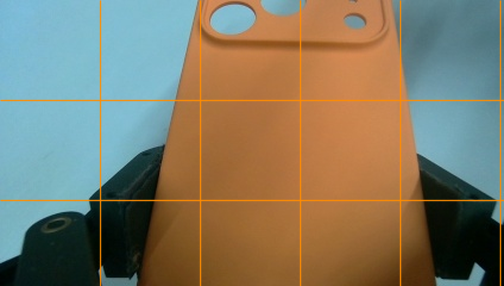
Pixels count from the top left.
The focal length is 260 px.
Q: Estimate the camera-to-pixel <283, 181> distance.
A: 6.7 cm
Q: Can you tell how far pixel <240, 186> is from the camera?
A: 6.7 cm
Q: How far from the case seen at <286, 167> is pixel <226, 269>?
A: 2.9 cm
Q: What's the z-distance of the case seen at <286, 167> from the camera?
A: 6.8 cm
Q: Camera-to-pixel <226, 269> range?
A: 6.1 cm
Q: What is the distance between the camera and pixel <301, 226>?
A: 6.3 cm
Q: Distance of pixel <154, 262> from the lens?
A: 6.2 cm
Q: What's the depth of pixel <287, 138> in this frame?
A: 7.1 cm
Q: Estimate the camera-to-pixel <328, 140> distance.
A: 7.0 cm
